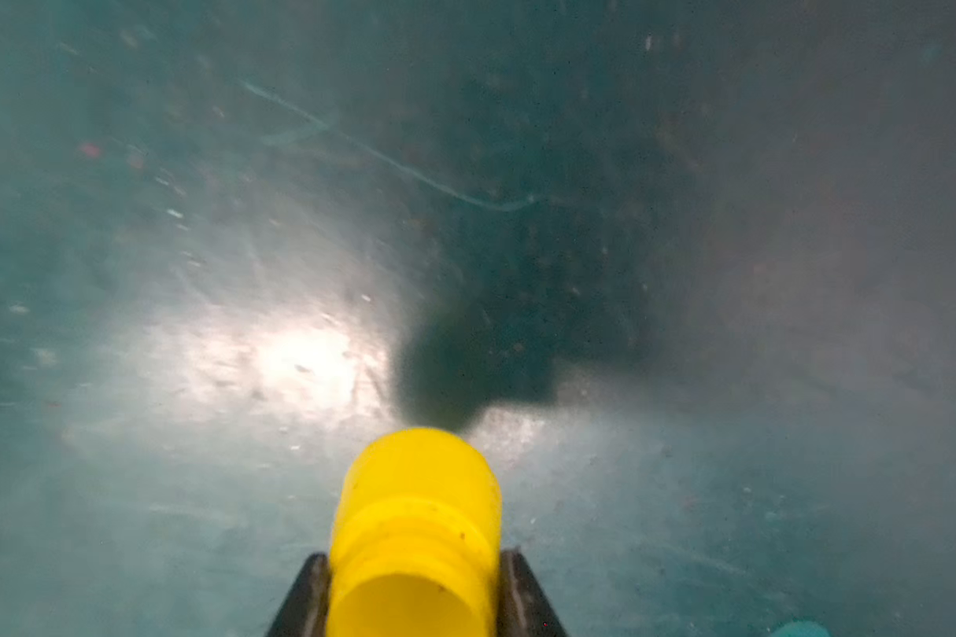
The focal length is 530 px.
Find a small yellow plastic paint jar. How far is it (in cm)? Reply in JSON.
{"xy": [401, 561], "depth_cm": 7.6}
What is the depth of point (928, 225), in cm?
10.6
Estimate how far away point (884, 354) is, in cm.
11.5
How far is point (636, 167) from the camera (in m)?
0.110
